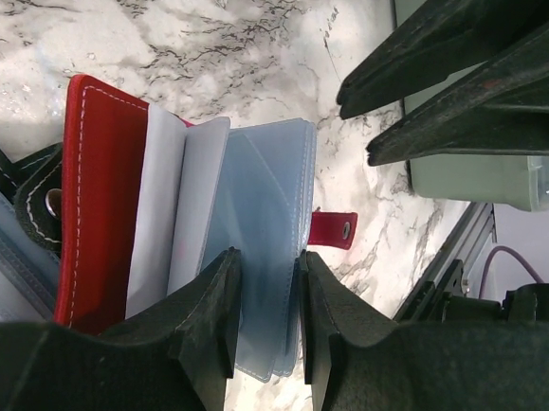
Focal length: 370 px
the surface at 493,32 range from camera	5.2 in
the surface at 543,161 camera range	11.2 in
the surface at 84,18 distance from lens	5.6 in
the surface at 291,43 depth	9.4 in
